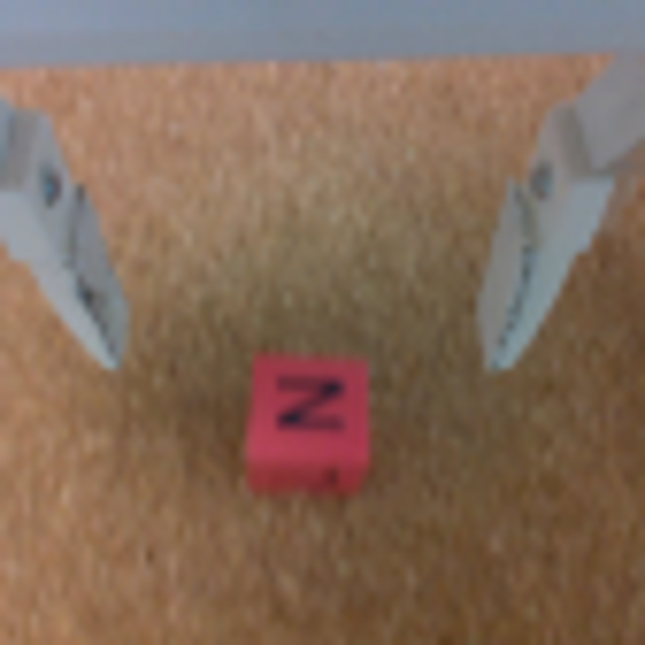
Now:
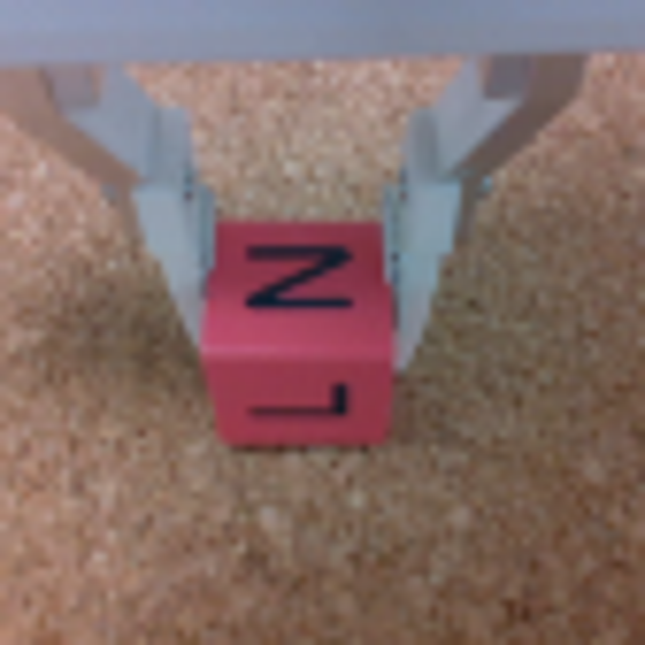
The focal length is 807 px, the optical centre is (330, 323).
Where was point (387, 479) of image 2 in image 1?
[362, 553]
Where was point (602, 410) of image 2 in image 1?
[502, 502]
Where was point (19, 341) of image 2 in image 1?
[92, 442]
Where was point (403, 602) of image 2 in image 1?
[373, 639]
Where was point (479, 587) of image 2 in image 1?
[422, 628]
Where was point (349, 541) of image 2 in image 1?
[338, 597]
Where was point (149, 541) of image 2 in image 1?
[204, 599]
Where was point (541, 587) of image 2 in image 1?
[459, 627]
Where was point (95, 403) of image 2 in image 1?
[155, 493]
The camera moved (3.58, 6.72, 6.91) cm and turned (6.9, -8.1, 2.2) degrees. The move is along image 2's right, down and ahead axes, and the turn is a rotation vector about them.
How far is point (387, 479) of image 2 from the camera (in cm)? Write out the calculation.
Same point in image 1: (362, 553)
Lens distortion: small
Without the rotation = (362, 553) rotated by (-6.9, 8.1, -2.2) degrees = (493, 664)
Disparity in y = 664 - 479 = 185 px
Pixels from centre = 664 - 323 = 341 px
Depth = (focal length · move down - pixels from centre · move ahead) / disparity = (807 · 6.72 - 341 · 6.91) / 185 = (5423.04 - 2356.31) / 185 = 3066.73 / 185 = 16.6 cm
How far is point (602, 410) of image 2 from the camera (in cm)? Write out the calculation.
Same point in image 1: (502, 502)
Lens distortion: small
Without the rotation = (502, 502) rotated by (-6.9, 8.1, -2.2) degrees = (644, 608)
Disparity in y = 608 - 410 = 198 px
Pixels from centre = 608 - 323 = 285 px
Depth = (focal length · move down - pixels from centre · move ahead) / disparity = (807 · 6.72 - 285 · 6.91) / 198 = (5423.04 - 1969.35) / 198 = 3453.69 / 198 = 17.4 cm
